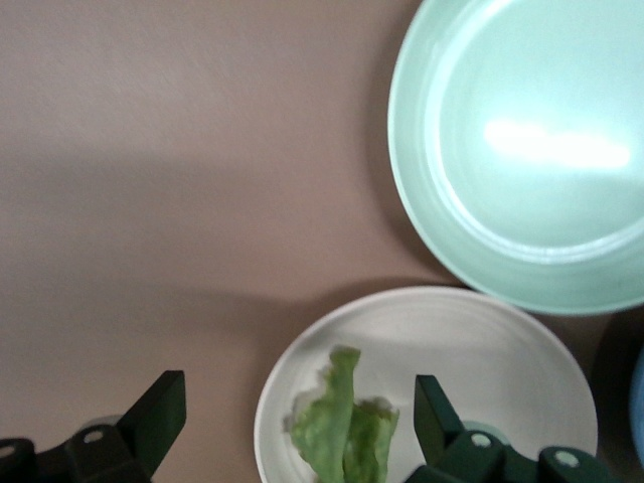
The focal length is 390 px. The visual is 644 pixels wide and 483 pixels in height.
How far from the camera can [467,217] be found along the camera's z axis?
210mm

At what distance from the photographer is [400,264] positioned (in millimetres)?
229

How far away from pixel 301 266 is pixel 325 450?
105 mm

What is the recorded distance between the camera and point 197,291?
9.36 inches

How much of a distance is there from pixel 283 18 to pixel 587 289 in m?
0.217

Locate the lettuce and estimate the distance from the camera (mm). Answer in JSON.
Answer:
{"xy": [342, 428], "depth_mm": 219}

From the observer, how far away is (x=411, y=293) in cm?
20.6

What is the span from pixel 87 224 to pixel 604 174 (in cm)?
29.4

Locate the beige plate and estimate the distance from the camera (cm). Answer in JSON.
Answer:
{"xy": [483, 353], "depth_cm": 23.0}

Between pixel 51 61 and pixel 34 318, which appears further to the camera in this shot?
pixel 34 318

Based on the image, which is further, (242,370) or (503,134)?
(242,370)

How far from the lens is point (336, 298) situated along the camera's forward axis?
23.5 centimetres

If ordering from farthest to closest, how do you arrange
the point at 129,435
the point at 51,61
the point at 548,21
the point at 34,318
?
the point at 34,318 > the point at 51,61 > the point at 548,21 > the point at 129,435

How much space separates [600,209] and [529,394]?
4.48 inches

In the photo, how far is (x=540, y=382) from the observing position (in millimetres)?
226

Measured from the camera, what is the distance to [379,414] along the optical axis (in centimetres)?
23.2

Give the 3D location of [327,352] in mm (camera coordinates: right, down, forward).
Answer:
(1, 64, 233)

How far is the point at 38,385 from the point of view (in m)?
0.256

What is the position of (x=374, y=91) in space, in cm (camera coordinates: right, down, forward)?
(2.7, -8.4, 21.0)
